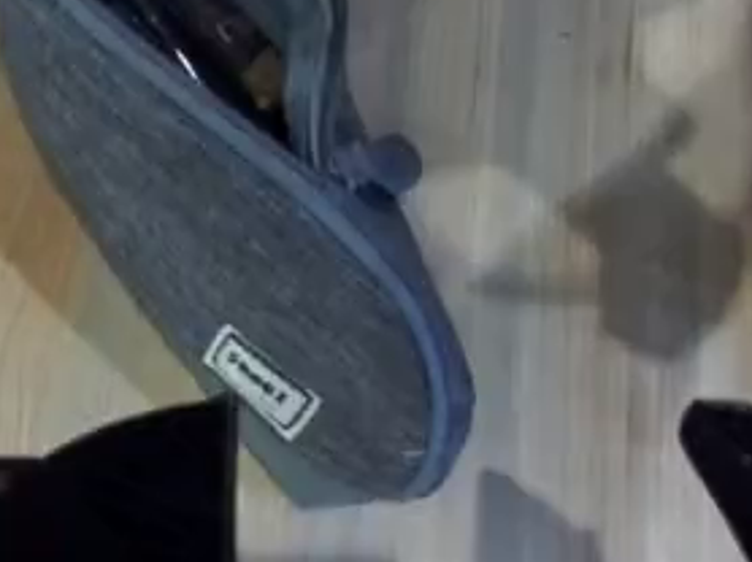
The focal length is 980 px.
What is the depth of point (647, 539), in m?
0.338
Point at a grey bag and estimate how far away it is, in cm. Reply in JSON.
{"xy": [244, 225], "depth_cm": 26.9}
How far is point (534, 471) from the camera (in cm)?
34.1
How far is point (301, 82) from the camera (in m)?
0.294
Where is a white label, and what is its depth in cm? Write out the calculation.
Position in the image: (277, 398)
Edge pixels: (213, 337), (307, 423)
Size in pixels = √((307 - 213)² + (423 - 337)²) = 127 px
True size ≈ 3.8 cm
Depth = focal length × true size / size in pixels = 980 × 3.8 / 127 = 29.3 cm
